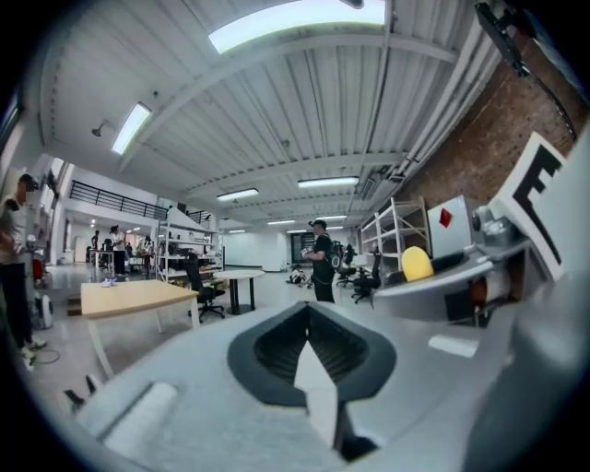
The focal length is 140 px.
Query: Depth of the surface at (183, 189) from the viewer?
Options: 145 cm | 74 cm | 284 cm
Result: 284 cm
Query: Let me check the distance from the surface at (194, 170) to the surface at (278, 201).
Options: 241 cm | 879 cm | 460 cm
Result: 241 cm
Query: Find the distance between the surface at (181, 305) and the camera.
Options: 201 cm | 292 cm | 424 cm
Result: 201 cm
